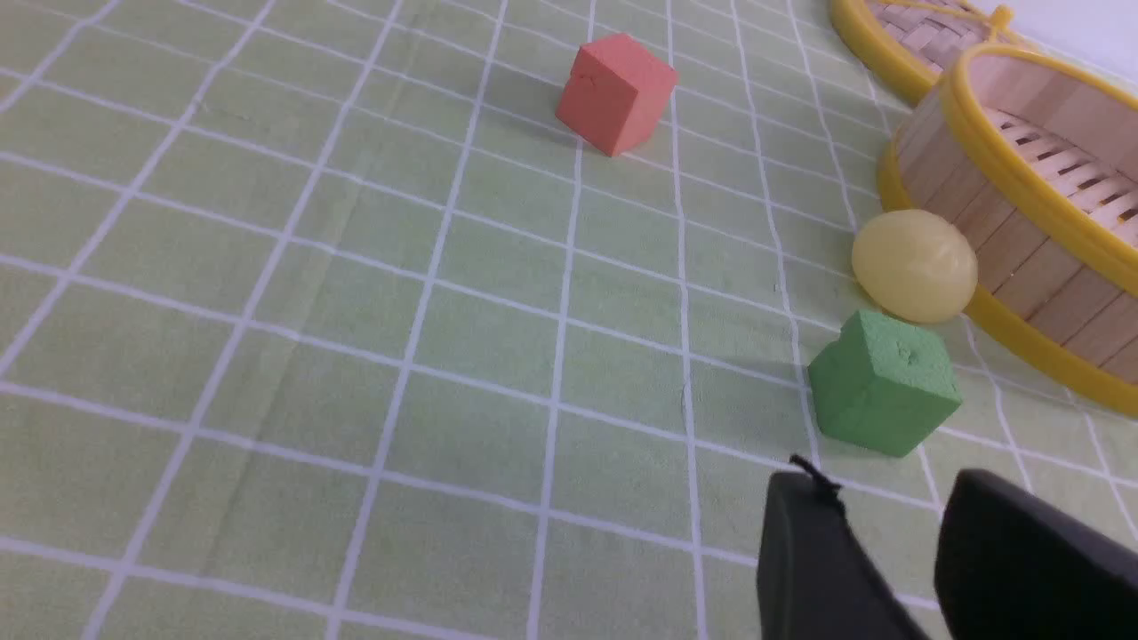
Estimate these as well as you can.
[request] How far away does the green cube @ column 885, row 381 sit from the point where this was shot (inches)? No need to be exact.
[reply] 10
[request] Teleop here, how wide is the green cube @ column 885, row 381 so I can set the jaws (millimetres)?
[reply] 51
